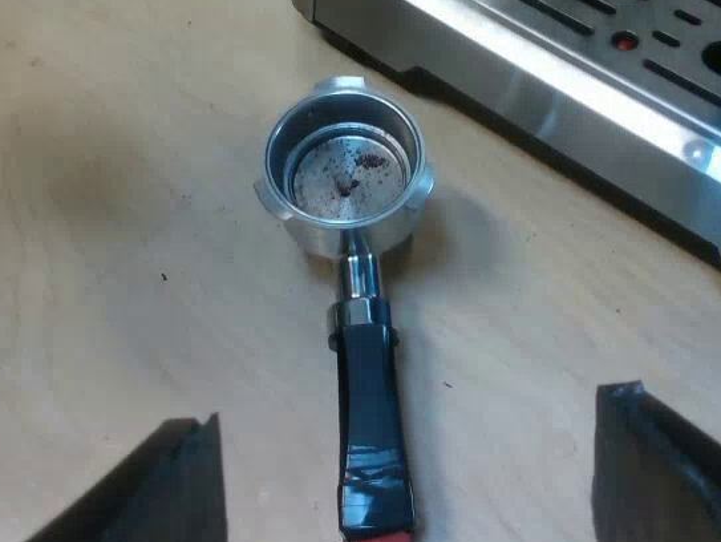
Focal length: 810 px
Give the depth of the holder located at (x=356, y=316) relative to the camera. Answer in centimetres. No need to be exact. 29 cm.
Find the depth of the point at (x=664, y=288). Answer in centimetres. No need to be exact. 33 cm.
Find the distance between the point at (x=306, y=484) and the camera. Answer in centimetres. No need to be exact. 30 cm.
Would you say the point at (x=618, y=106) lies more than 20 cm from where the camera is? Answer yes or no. Yes.
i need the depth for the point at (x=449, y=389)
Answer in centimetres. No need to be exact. 31 cm.
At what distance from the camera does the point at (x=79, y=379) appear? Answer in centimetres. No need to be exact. 33 cm.
